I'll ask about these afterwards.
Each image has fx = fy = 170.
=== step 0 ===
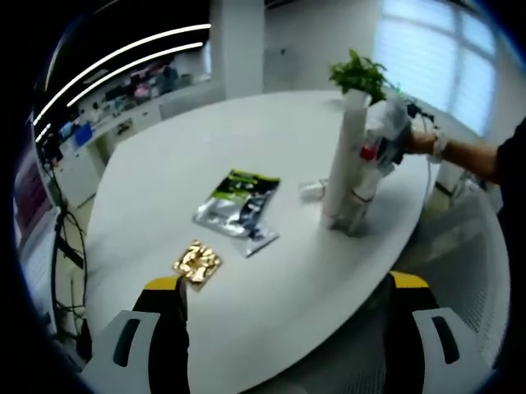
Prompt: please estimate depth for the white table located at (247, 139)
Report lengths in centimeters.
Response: Maybe 50.2 cm.

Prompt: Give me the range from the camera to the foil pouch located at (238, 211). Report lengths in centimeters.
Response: Looks like 29.6 cm.

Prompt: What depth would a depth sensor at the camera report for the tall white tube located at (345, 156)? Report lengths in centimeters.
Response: Roughly 17.8 cm from the viewpoint.

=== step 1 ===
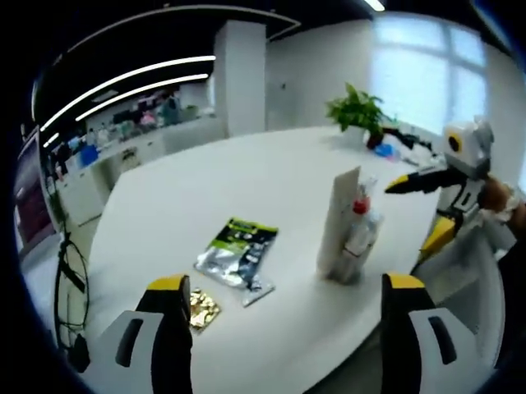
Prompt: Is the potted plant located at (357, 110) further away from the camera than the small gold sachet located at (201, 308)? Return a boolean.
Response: True

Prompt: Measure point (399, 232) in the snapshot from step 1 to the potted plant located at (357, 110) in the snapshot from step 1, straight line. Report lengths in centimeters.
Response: They're about 80.1 cm apart.

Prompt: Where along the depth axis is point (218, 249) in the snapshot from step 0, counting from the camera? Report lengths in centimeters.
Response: It's about 24.7 cm away.

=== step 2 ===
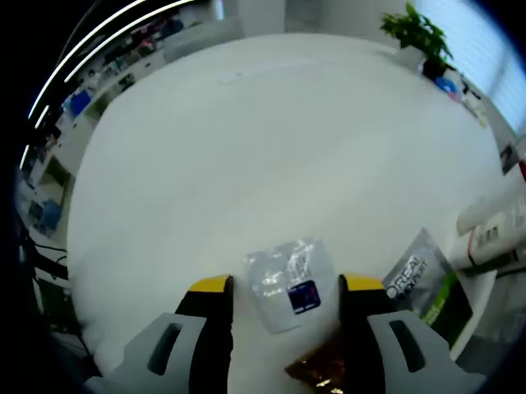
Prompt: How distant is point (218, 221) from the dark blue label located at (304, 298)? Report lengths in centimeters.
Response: Roughly 9.3 cm.

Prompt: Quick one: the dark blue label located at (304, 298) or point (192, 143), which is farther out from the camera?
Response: Point (192, 143), by depth.

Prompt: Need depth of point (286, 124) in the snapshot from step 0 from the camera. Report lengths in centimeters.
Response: It's roughly 60.2 cm from the lens.

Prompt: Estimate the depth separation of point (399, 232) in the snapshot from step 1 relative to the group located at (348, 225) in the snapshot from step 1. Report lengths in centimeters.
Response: 13.7 cm farther.

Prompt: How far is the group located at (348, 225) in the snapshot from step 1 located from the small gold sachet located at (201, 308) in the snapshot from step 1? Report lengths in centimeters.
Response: The distance is about 24.8 cm.

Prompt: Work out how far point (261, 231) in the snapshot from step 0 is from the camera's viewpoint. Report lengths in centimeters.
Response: Its depth is about 26.9 cm.

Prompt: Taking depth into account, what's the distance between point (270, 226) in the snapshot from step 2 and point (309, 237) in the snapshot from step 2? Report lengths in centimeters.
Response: It comes to 3.3 cm.

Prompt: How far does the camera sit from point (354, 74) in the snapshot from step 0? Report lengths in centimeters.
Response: Approximately 73.6 cm.

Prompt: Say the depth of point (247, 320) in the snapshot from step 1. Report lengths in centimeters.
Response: Approximately 20.6 cm.

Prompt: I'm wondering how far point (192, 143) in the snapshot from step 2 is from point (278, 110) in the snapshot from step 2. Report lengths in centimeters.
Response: My estimate is 12.0 cm.

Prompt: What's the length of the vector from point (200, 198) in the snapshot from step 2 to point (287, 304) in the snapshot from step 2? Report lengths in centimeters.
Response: Somewhere around 11.9 cm.

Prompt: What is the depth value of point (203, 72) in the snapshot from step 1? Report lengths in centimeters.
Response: Maybe 366.2 cm.

